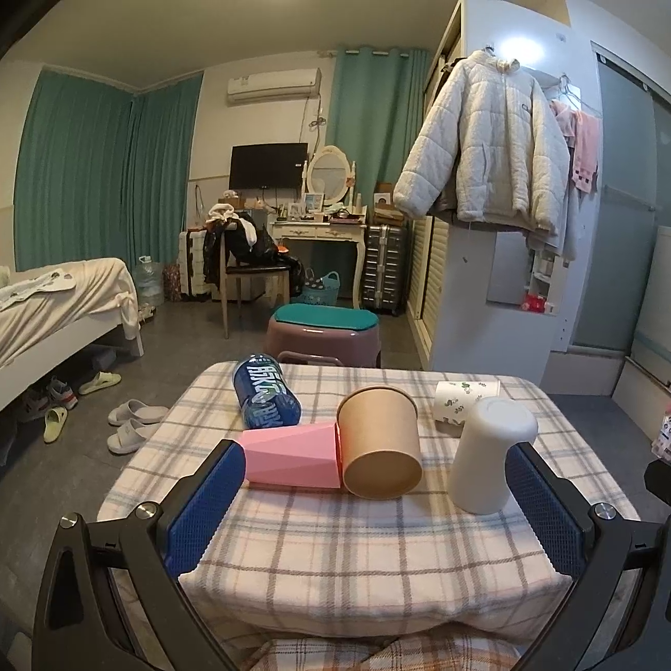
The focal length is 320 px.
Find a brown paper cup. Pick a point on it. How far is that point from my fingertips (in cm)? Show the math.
Where the fingertips would meet: at (373, 436), depth ≈ 13.1 cm
Brown paper cup: at (376, 418), depth ≈ 29.5 cm
Forward = object depth - fingertip depth = 29.5 - 13.1 = 16.4 cm
Right of the fingertips ≈ 0.2 cm
Down from the fingertips ≈ 2.6 cm
Total distance = √(forward² + right² + down²) = √(16.4² + 0.2² + 2.6²) = 16.6 cm
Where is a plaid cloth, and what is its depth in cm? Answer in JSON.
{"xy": [304, 562], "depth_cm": 21.6}
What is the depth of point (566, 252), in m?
1.17
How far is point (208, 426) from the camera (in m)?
0.36
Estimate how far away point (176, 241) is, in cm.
274.8
